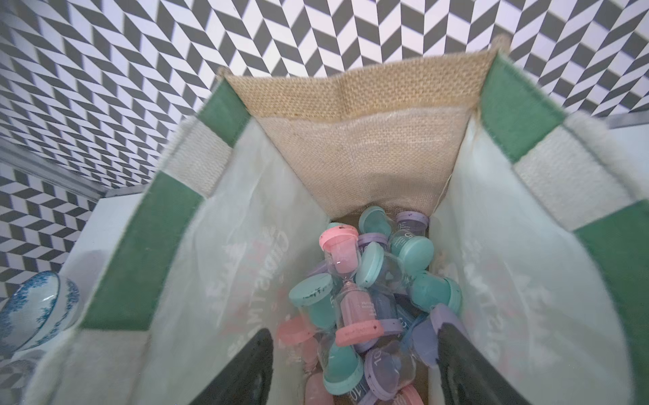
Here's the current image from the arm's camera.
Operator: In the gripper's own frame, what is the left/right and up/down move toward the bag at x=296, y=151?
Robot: left 3.6 centimetres and up 3.9 centimetres
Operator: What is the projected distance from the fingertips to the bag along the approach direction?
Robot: 13.9 centimetres
